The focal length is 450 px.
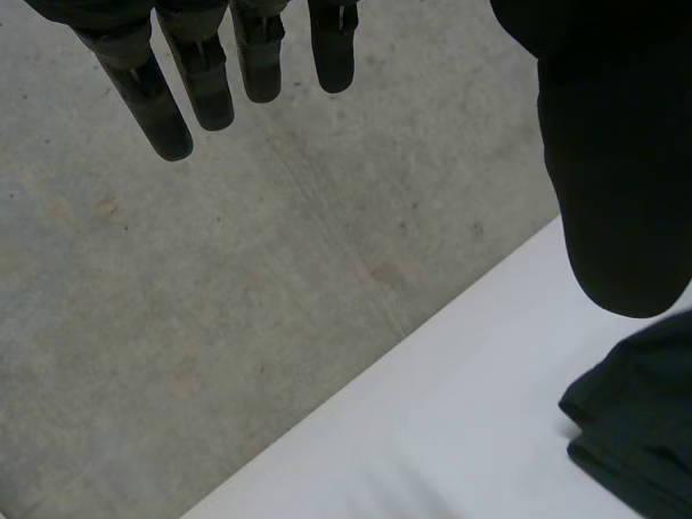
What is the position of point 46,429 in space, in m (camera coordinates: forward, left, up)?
(0.582, 0.393, -0.223)

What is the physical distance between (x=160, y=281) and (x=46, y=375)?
0.609 feet

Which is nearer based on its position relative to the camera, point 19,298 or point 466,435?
point 466,435

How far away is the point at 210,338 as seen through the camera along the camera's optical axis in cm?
64.0

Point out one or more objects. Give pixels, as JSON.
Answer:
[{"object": "shorts", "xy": [654, 427]}]

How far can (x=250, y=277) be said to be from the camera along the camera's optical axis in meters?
0.657

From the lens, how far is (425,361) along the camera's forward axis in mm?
607

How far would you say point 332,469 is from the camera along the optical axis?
0.509m

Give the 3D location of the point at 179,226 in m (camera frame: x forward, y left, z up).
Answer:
(0.629, 0.234, 0.047)

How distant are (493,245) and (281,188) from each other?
37.5 cm

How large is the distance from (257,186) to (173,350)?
26.2cm

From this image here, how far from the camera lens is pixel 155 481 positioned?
0.619m

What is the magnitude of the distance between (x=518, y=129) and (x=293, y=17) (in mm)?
422

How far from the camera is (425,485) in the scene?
402 mm

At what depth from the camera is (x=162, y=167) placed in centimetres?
62.2

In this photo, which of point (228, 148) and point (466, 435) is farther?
point (228, 148)

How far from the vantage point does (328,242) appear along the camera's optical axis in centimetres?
69.0

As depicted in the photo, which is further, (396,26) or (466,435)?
(396,26)
